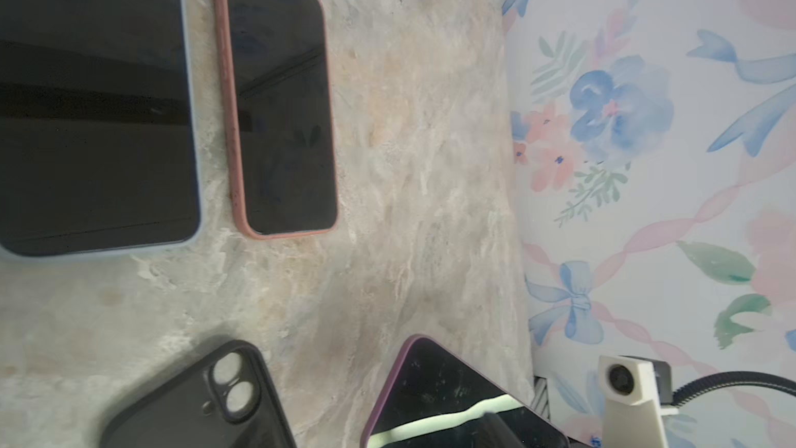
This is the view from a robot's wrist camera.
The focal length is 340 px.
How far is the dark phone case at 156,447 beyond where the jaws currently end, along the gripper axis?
4.0 cm
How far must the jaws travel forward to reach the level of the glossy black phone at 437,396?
7.7 cm
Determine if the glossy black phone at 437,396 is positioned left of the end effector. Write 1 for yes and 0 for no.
0
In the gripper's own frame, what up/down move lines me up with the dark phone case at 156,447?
6.6 cm down
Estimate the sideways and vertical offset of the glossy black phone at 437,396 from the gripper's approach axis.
3.8 cm right, 8.0 cm down
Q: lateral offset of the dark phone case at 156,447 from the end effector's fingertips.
9.9 cm left
